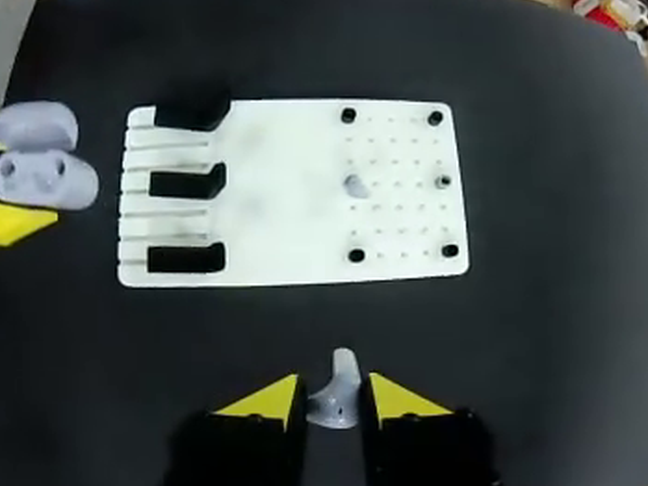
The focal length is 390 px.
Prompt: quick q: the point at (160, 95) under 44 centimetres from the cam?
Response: Yes.

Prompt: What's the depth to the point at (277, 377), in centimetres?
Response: 30.4 centimetres.

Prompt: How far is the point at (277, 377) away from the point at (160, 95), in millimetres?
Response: 271 millimetres.

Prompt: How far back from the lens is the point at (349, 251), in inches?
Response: 12.4 inches.

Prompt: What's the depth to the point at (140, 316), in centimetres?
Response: 29.9 centimetres.

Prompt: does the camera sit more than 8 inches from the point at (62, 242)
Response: Yes.

